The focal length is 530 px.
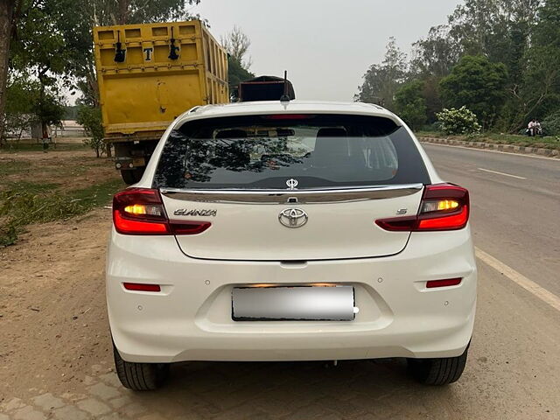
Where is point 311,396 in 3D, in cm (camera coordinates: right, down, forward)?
(17, 102, 290)

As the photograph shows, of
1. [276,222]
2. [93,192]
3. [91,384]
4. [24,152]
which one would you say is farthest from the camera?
[24,152]

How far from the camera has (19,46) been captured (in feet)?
53.1

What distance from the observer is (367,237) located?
2.47 meters

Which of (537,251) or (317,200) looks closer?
(317,200)

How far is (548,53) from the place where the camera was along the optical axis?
3516 centimetres

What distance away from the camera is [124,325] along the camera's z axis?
2547 mm

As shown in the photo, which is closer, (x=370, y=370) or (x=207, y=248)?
(x=207, y=248)

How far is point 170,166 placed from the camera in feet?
8.87

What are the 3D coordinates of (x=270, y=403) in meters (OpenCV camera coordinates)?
(-0.05, 1.04, 2.84)

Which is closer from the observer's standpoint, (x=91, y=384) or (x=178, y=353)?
(x=178, y=353)

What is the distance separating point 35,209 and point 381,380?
273 inches

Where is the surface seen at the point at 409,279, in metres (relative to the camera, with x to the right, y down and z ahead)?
(0.60, 0.32, 2.46)

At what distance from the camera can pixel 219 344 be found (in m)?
2.43

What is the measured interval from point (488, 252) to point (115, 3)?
31633mm

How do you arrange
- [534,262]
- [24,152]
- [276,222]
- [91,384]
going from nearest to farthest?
[276,222] < [91,384] < [534,262] < [24,152]

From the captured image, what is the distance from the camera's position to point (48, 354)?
11.4 ft

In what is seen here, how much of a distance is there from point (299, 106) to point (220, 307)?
125cm

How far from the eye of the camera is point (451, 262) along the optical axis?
2535mm

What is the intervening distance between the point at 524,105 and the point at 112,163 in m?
30.3

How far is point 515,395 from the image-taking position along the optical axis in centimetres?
289

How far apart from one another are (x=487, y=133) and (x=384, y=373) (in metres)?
33.4

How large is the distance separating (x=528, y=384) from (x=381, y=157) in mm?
1552
